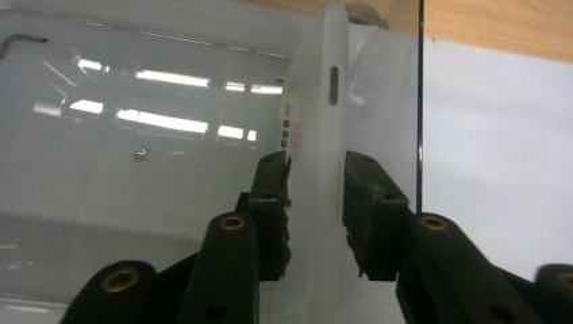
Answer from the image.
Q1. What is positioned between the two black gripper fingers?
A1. A white, upright plastic-looking object

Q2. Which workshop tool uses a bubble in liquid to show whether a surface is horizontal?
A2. A spirit level uses a bubble in liquid to show whether a surface is horizontal.

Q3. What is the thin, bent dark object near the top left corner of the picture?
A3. It looks like an L-shaped hex key.

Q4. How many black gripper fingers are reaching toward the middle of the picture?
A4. Two

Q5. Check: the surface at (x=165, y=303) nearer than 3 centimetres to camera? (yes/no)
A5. No

